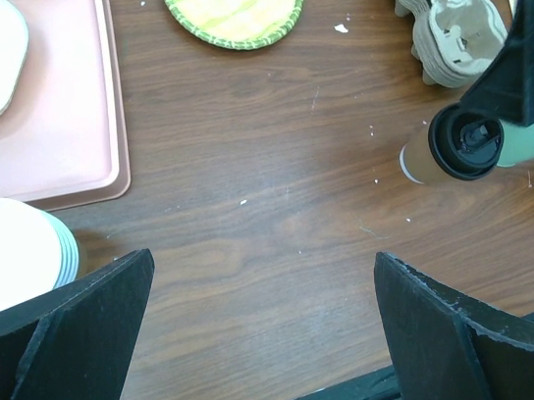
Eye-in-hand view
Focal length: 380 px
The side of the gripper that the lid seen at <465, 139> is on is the right.
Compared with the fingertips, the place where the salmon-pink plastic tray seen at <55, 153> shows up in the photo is higher.
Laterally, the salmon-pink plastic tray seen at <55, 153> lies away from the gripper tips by 22.6 centimetres left.
